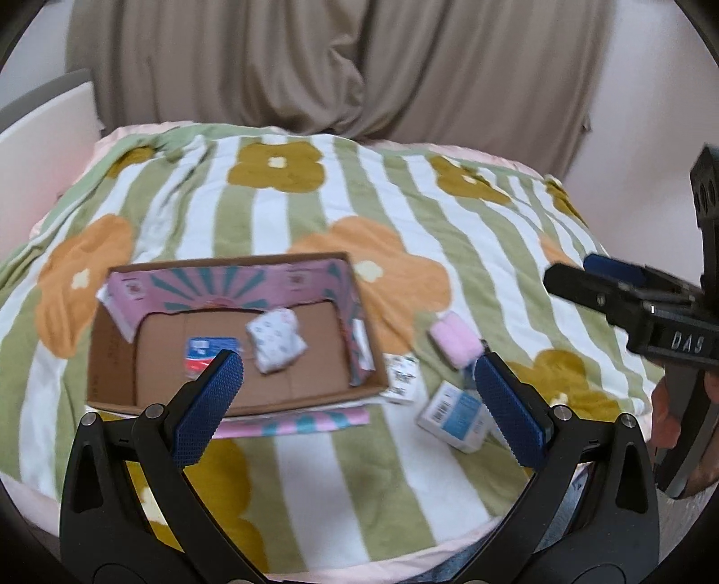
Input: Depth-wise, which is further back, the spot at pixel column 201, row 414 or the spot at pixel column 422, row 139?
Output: the spot at pixel column 422, row 139
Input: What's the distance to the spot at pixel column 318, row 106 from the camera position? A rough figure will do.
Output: 75 centimetres
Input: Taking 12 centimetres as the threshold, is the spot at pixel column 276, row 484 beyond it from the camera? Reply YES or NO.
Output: YES
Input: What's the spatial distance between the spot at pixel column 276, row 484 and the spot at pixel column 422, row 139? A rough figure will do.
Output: 115 centimetres
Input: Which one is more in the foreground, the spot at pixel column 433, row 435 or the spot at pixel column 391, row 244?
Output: the spot at pixel column 433, row 435
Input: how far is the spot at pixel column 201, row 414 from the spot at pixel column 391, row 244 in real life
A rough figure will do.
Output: 46 centimetres
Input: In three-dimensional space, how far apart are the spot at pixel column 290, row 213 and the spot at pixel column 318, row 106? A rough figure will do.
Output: 48 centimetres
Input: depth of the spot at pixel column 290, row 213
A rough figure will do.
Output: 51 centimetres
